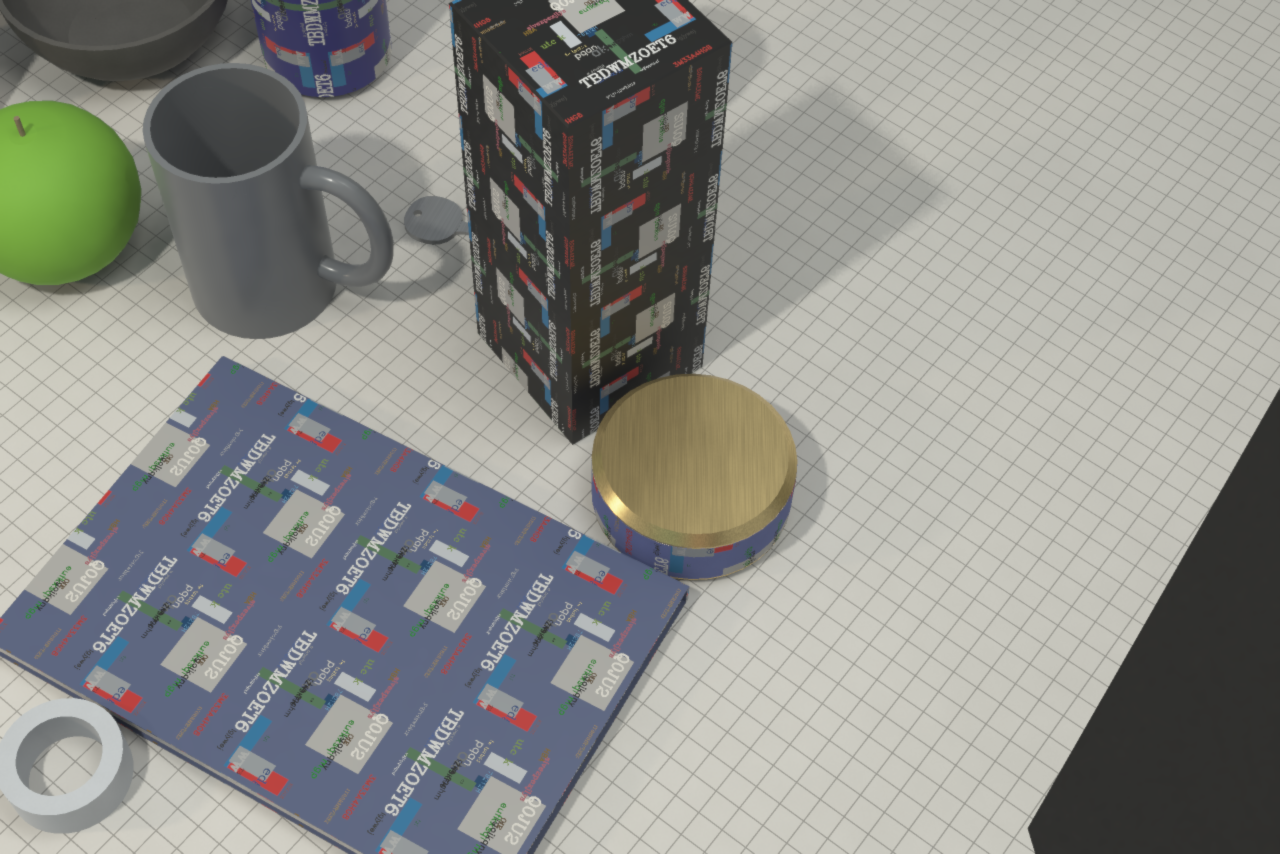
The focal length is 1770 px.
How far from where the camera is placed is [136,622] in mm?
705

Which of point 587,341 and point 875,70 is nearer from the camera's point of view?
point 587,341

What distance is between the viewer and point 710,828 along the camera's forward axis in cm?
67.7

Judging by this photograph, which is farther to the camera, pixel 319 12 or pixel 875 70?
pixel 875 70

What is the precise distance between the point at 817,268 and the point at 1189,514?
20.1 centimetres

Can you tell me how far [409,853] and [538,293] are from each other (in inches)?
8.75

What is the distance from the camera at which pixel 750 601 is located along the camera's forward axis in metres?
0.731

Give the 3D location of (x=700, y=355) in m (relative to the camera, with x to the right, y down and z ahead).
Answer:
(0.027, -0.032, 0.785)

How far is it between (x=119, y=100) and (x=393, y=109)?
0.135m

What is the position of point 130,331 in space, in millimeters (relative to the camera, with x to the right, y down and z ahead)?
(-229, -43, 799)

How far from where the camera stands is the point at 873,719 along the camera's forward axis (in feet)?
2.308

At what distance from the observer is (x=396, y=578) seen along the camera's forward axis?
0.719 meters

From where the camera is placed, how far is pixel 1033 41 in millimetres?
913

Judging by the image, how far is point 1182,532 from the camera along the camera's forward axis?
75.4cm

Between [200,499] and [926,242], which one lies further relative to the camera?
[926,242]

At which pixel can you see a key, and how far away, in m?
(434, 220), 0.834 m

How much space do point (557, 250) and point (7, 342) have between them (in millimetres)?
283

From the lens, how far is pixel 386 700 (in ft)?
2.263
